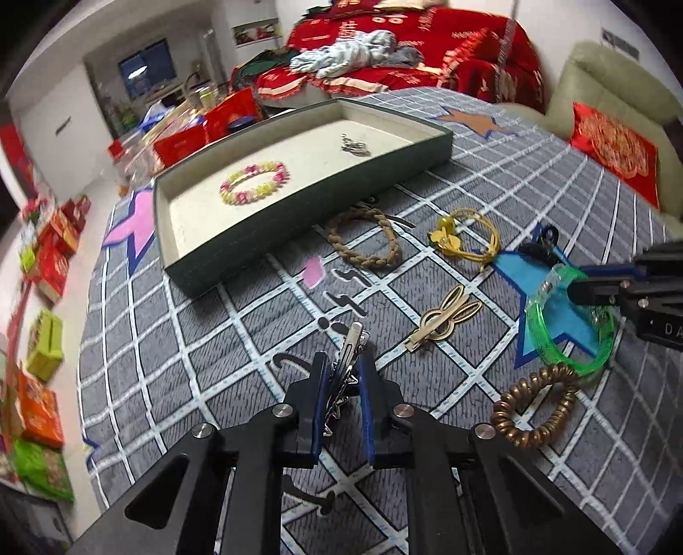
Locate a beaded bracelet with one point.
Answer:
(253, 183)

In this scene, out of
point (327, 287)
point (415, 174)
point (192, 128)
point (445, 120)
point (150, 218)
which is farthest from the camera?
point (192, 128)

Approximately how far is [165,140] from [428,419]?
79.6cm

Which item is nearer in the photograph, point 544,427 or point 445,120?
point 544,427

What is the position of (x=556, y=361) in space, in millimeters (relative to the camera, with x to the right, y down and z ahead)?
(116, 38, 106)

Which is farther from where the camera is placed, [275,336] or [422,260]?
[422,260]

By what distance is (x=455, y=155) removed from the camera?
0.826 feet

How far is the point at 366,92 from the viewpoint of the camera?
1.037 m

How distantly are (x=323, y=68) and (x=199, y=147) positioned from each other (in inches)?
44.30

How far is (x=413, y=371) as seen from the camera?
12.7 centimetres

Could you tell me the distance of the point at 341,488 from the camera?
0.319 ft

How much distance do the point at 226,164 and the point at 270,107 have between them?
2.380m

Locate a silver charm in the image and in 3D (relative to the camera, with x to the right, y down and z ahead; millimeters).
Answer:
(355, 147), at (12, -157, 254)

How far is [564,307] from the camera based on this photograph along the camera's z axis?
13.5cm

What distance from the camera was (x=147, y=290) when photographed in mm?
180

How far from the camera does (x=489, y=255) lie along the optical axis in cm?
15.8

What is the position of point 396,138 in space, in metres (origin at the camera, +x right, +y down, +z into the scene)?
(0.064, -0.191, 0.282)

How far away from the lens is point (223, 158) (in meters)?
0.281

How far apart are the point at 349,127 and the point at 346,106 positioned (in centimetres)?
4.5

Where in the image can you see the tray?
(239, 261)

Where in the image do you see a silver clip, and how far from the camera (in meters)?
(348, 357), 0.127 meters
